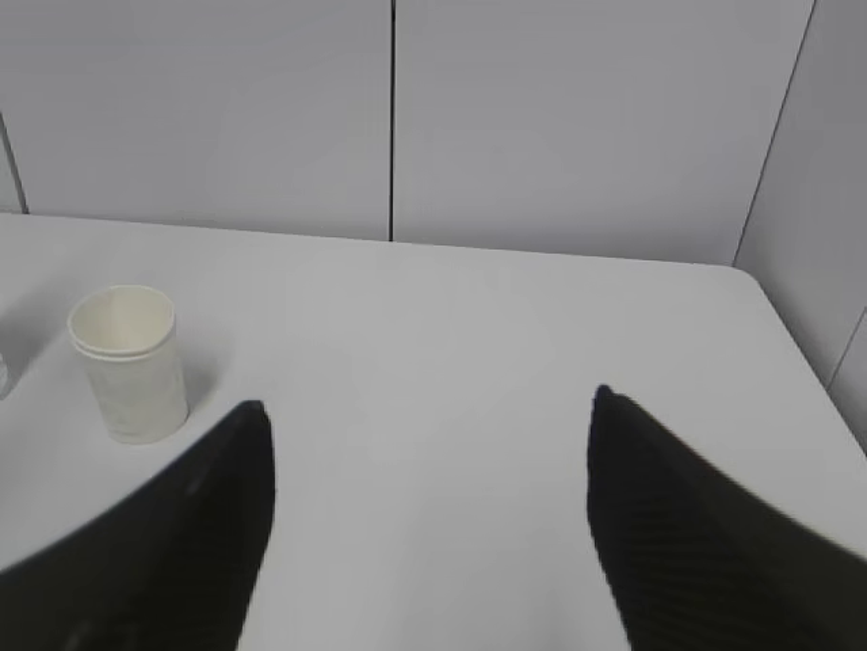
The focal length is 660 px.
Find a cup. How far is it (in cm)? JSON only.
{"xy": [129, 358], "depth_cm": 41.3}
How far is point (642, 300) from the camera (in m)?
0.65
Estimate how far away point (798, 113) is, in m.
0.65
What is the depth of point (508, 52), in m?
0.64
